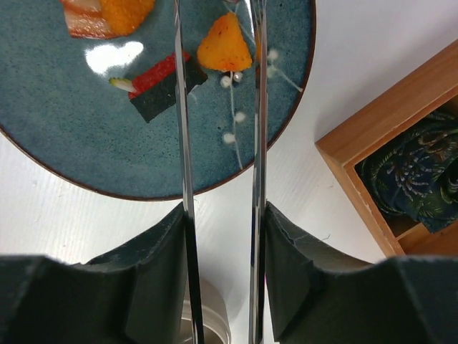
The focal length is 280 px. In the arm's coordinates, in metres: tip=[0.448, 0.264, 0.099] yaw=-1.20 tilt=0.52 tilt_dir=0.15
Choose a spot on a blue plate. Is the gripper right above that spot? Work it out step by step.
Blue plate: pixel (76, 125)
Spot straight below the gripper: (215, 165)
Offset right in the image ≈ -0.095 m
Offset up in the image ≈ 0.031 m
Image right, in the arm's axes = (cos(yaw), sin(yaw)) = (cos(-1.20), sin(-1.20)) = (0.362, -0.932)
Image up, in the arm's axes = (-sin(yaw), cos(yaw)) = (0.932, 0.362)
Move = offset right · image right + offset up · image up = -0.095 · (0.362, -0.932) + 0.031 · (0.932, 0.362) = (-0.005, 0.100) m
New position = tip + move = (0.448, 0.264) + (-0.005, 0.100) = (0.443, 0.364) m
Distance to move = √((-0.005)² + 0.100²) = 0.100 m
Lined up (within 0.02 m)? 0.100 ≥ 0.02, so no
